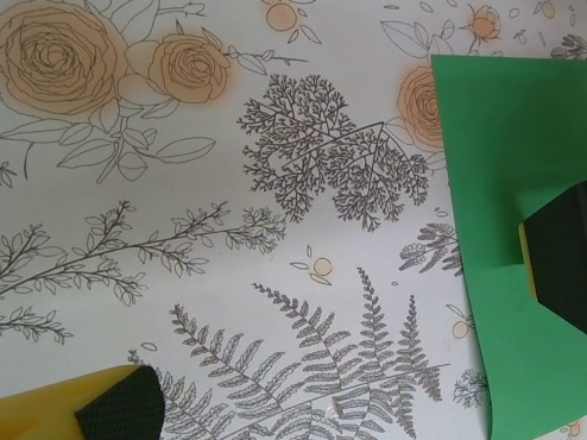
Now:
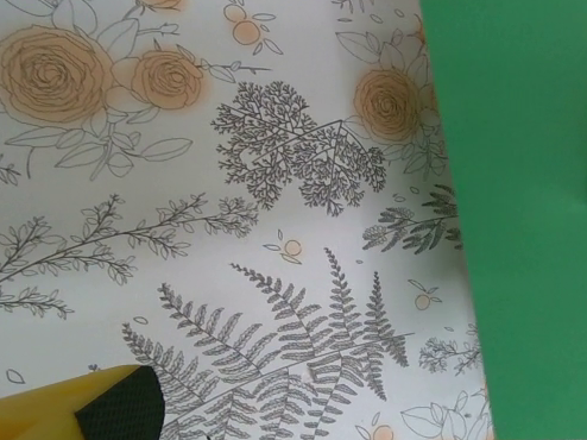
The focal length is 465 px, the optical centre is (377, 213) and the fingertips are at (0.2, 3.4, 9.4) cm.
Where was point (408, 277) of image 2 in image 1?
[446, 302]
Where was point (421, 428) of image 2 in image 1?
out of view
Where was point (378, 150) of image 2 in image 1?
[421, 158]
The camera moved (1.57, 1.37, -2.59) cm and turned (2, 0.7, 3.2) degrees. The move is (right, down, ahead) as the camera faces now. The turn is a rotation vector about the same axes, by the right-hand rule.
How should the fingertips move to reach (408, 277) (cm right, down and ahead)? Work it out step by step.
Match in image 1: (446, 302)
Lens distortion: small
Corrected for the turn = (446, 302) rotated by (-2, -0.7, -3.2) degrees = (446, 315)
Disparity in x = 446 - 408 = 38 px
Pixels from centre = 446 - 377 = 69 px
Depth = (focal length × move right - pixels from centre × move ahead) / disparity = (465 × 1.57 - 69 × (-2.59)) / 38 = (730.05 - (-178.71)) / 38 = 908.76 / 38 = 23.9 cm
Right of the camera = (x - centre x) × depth / focal length = (408 - 377) × 23.9 / 465 = 1.6 cm
Down from the camera = (y - centre y) × depth / focal length = (277 - 213) × 23.9 / 465 = 3.3 cm
From the fingertips = (right, down, depth) - fingertips = (1.6, 3.3, 23.9) - (0.2, 3.4, 9.4) = (1.4, -0.1, 14.5) cm
Between the fingers? no
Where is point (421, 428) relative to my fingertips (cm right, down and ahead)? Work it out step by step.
Match in image 1: out of view, so can't triangulate
Estimated depth ≈ 23.0 cm
Right of the camera = (x - centre x) × depth / focal length = (421 - 377) × 23.0 / 465 = 2.2 cm
Down from the camera = (y - centre y) × depth / focal length = (428 - 213) × 23.0 / 465 = 10.6 cm
From the fingertips = (right, down, depth) - fingertips = (2.2, 10.6, 23.0) - (0.2, 3.4, 9.4) = (2.0, 7.2, 13.6) cm
Between the fingers? no
